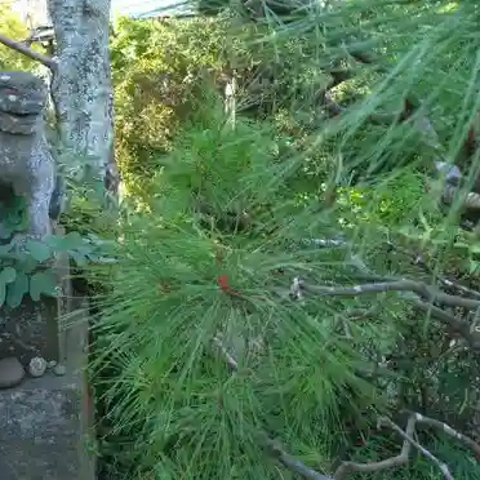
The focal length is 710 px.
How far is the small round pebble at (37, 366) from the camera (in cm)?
152.4
